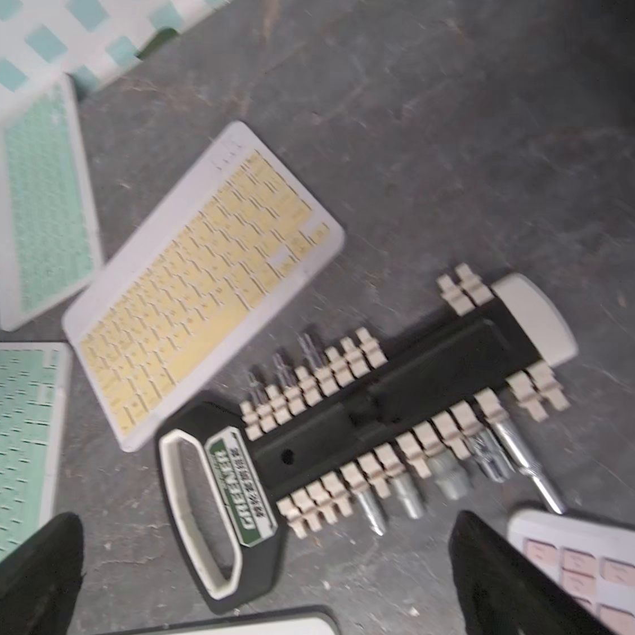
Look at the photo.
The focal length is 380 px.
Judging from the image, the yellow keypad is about 250 millimetres long.
